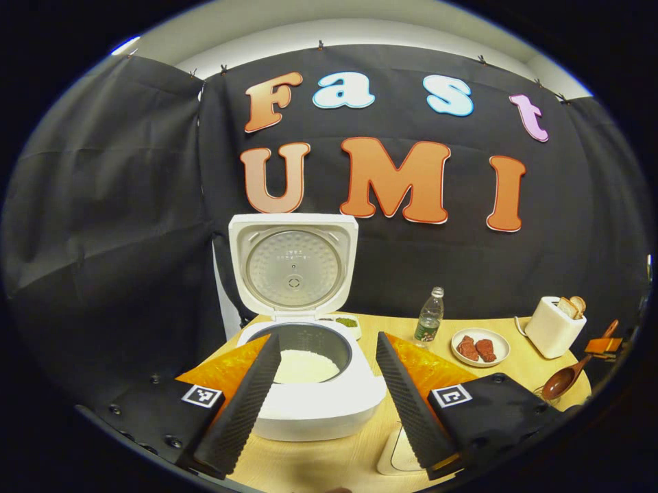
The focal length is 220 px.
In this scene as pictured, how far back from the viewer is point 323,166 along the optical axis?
0.741m

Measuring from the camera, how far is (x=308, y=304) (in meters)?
0.486

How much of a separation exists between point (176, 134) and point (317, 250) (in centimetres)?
95.5

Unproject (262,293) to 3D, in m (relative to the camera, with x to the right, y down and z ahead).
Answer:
(-0.147, 0.117, 0.456)

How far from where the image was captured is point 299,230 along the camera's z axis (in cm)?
39.8

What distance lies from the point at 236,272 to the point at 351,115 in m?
0.697

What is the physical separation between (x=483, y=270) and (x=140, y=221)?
1.247 m

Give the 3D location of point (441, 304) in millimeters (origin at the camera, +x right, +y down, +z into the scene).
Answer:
(276, 159, 468)

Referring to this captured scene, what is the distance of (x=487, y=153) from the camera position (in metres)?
0.524

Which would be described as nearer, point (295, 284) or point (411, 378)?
point (411, 378)

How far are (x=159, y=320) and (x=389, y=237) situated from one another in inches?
38.90

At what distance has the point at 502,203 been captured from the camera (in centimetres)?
54.3

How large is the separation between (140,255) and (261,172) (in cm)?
61.8

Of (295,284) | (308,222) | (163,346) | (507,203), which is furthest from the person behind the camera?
(163,346)

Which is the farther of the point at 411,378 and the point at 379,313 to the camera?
the point at 379,313

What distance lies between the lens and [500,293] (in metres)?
0.600

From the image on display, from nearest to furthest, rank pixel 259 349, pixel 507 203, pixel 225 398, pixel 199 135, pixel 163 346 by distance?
pixel 225 398
pixel 259 349
pixel 507 203
pixel 163 346
pixel 199 135

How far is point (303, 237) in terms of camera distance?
407 mm

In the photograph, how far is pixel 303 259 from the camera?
0.430 m

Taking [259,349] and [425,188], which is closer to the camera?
[259,349]

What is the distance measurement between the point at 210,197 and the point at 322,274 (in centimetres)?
85.5

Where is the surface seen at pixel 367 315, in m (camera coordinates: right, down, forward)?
(0.147, 0.297, 0.778)

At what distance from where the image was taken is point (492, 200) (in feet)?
1.833
